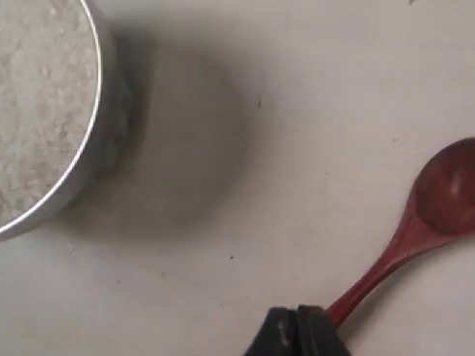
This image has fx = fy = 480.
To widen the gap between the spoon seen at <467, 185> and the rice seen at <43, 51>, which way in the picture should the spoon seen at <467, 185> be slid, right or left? right
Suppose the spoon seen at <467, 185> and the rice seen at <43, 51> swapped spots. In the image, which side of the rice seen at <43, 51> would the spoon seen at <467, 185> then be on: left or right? left
